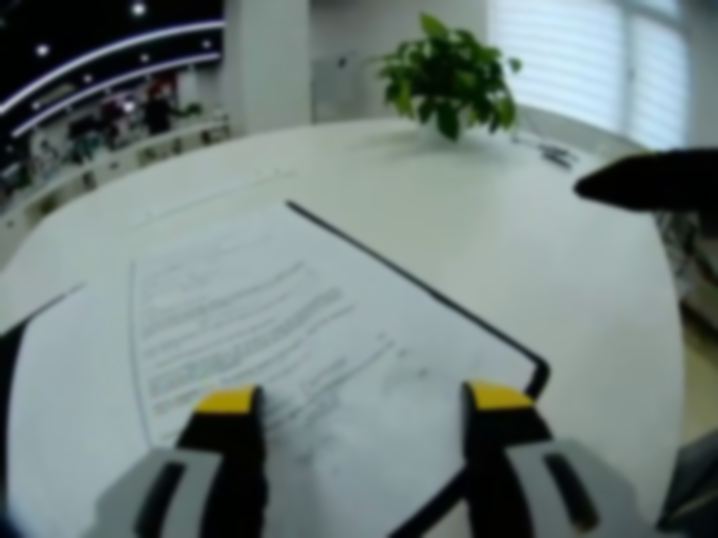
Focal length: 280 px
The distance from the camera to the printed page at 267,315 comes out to 16.1 cm.
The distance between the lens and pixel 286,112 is 244.1 cm.
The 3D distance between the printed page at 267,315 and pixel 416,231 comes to 16.6 cm.
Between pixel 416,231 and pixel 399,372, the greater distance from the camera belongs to pixel 416,231.
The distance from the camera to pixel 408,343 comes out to 14.3 cm.
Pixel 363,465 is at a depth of 9.1 cm.
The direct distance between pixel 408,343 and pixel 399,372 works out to 1.9 cm.
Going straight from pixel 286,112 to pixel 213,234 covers 274.9 cm.
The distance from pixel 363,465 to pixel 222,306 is 13.1 cm.
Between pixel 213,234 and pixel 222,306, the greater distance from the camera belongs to pixel 213,234.
